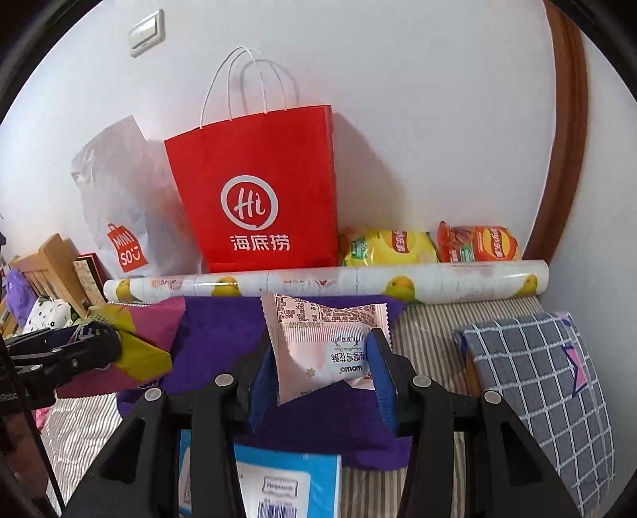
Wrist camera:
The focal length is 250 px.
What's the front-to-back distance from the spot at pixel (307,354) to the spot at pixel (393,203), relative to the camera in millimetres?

313

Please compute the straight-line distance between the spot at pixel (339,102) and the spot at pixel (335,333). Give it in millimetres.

354

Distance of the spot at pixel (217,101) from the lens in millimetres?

308

